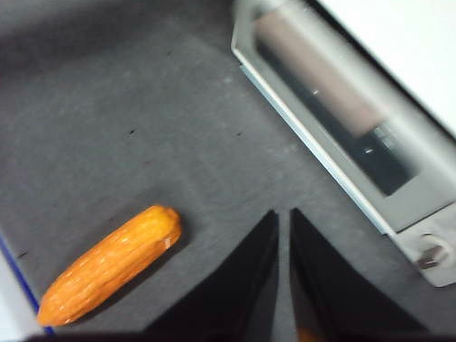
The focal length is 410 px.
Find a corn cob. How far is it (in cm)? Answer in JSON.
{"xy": [108, 263], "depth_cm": 34.7}
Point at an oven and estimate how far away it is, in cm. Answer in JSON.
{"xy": [392, 9], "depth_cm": 35.5}
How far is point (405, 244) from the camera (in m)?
0.418
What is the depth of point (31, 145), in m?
0.426
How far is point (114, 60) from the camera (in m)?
0.500
